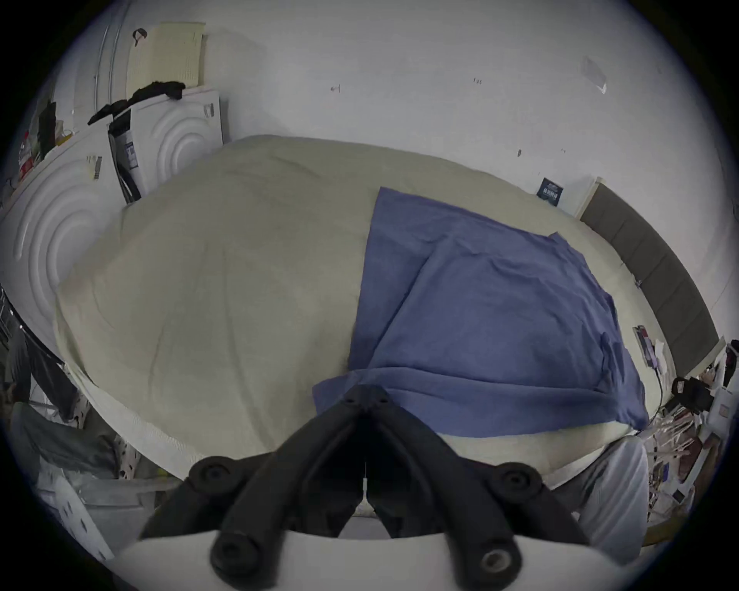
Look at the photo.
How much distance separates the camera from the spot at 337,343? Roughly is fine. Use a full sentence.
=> Looking through the camera, the spot at 337,343 is about 8 inches away.
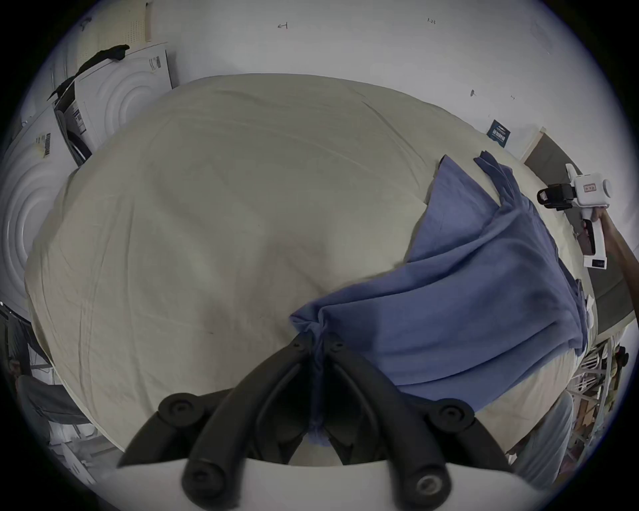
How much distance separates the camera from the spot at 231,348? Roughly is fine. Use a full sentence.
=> Looking through the camera, the spot at 231,348 is about 4 inches away.
